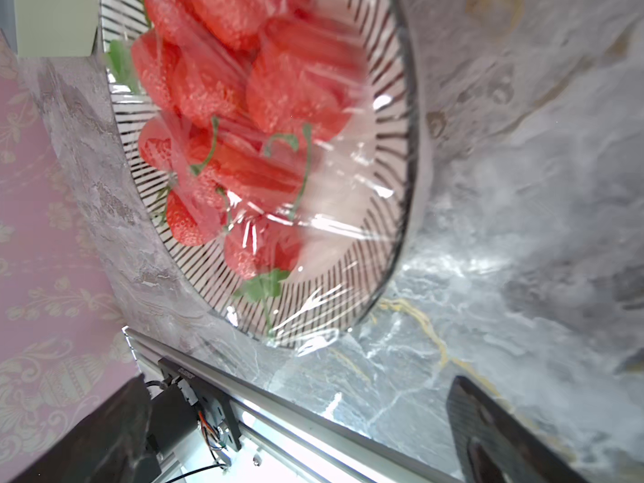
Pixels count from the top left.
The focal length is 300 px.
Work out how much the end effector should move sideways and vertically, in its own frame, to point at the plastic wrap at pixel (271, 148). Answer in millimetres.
Shift 10 mm left and 58 mm up.
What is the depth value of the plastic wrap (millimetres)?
Roughly 121 mm from the viewpoint.
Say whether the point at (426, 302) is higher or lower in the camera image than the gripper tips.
The point at (426, 302) is higher in the camera image.
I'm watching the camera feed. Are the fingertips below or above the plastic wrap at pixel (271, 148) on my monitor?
The fingertips appear below the plastic wrap at pixel (271, 148) in the image.
